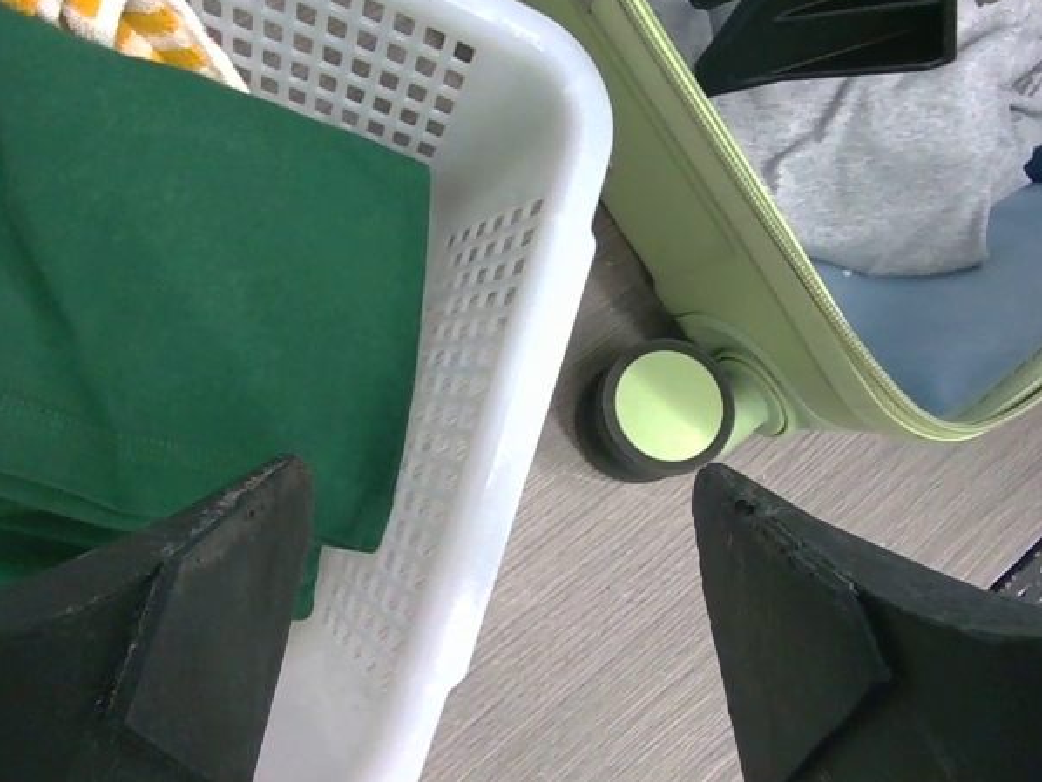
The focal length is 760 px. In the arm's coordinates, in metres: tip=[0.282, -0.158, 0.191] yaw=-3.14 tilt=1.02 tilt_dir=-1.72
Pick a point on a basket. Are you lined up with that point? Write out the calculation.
Basket: pixel (541, 117)
Where the gripper would land, going straight down: (434, 476)
Gap right in the image ≈ 0.032 m
Gap up in the image ≈ 0.117 m
Image right, in the arm's axes = (cos(yaw), sin(yaw)) = (cos(-3.14), sin(-3.14)) = (-1.000, -0.002)
Image up, in the arm's axes = (-sin(yaw), cos(yaw)) = (0.002, -1.000)
Move = gap right × image right + gap up × image up = 0.032 × (-1.000, -0.002) + 0.117 × (0.002, -1.000) = (-0.032, -0.117) m
New position = tip + move = (0.282, -0.158) + (-0.032, -0.117) = (0.250, -0.275) m
Length of the move = √((-0.032)² + (-0.117)²) = 0.121 m
Lined up (within 0.02 m)? 0.121 ≥ 0.02, so no
